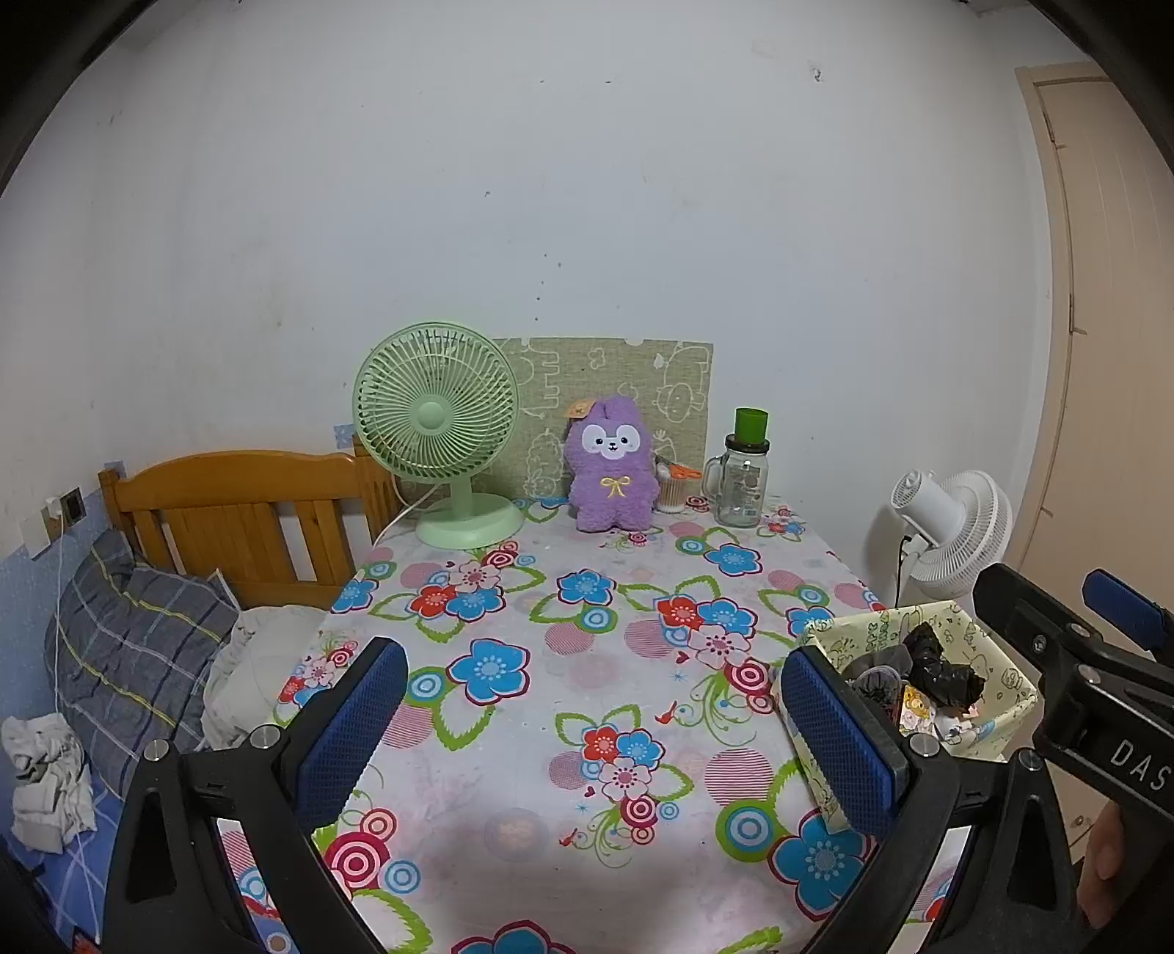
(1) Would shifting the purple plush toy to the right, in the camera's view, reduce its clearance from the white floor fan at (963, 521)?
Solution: yes
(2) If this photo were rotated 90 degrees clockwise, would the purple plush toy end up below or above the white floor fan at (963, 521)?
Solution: above
